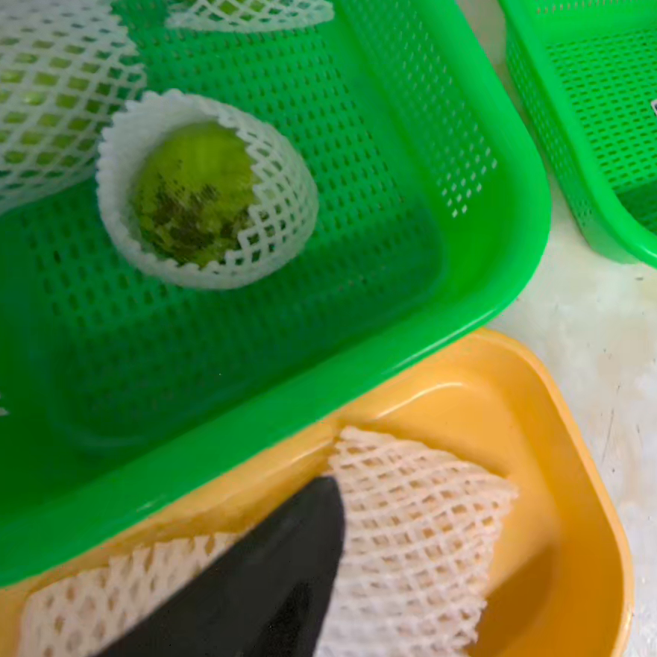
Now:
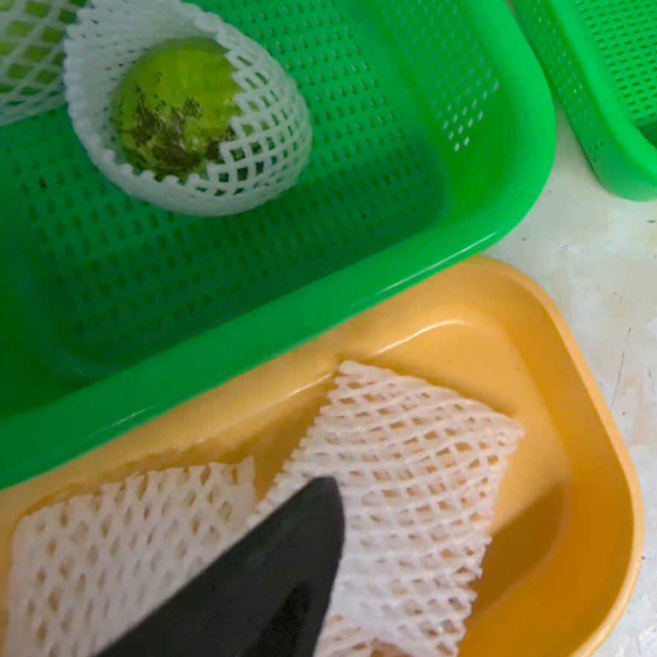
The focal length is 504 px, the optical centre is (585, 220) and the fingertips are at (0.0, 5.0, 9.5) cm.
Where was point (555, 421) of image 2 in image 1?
[547, 480]
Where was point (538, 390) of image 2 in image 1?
[530, 449]
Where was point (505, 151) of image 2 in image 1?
[503, 225]
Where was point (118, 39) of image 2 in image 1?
[145, 133]
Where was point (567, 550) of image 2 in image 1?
[558, 611]
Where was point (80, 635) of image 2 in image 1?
out of view
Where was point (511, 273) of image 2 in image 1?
[506, 341]
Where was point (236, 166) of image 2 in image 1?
[251, 250]
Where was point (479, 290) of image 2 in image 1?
[475, 355]
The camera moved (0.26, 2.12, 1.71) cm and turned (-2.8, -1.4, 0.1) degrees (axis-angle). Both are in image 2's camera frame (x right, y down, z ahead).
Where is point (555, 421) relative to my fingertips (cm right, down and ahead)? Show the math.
Same point in image 1: (547, 480)
Lens distortion: small, but non-square pixels can throw off triangulation
Estimated depth ~ 27.2 cm
Right of the camera ~ -1.6 cm
Down from the camera ~ 10.2 cm
From the fingertips = (right, down, depth) - fingertips = (-1.6, 10.2, 27.2) - (0.0, 5.0, 9.5) = (-1.6, 5.2, 17.7) cm
If I closed now, would that point be between the fingertips? no
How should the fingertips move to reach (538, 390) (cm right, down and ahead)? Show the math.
Same point in image 1: (530, 449)
Lens distortion: small, but non-square pixels can throw off triangulation
Estimated depth ~ 27.9 cm
Right of the camera ~ -2.6 cm
Down from the camera ~ 8.8 cm
From the fingertips = (right, down, depth) - fingertips = (-2.6, 8.8, 27.9) - (0.0, 5.0, 9.5) = (-2.6, 3.8, 18.4) cm
If I closed now, would that point be between the fingertips? no
